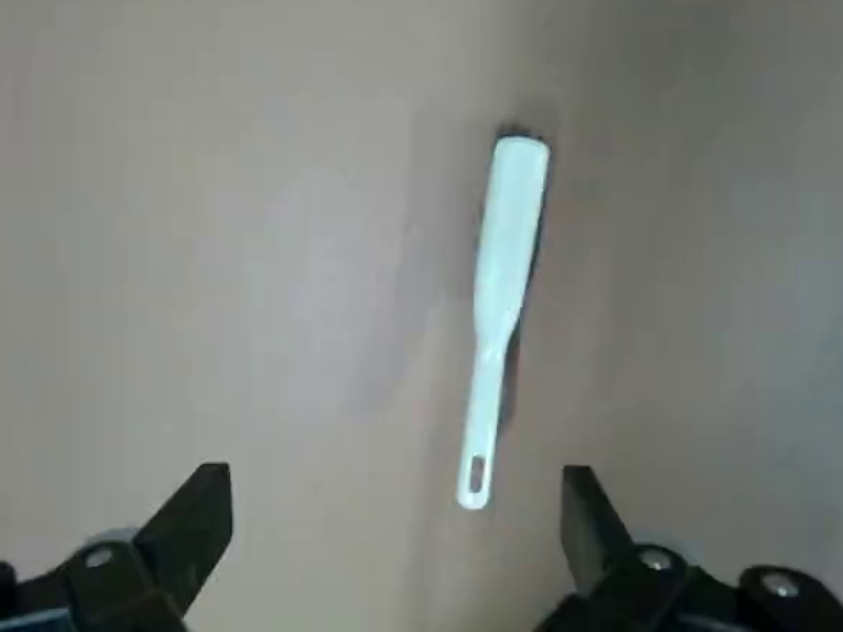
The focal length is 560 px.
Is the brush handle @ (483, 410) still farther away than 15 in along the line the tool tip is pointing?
no
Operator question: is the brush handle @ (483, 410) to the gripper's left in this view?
no
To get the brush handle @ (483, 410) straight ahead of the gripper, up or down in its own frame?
down
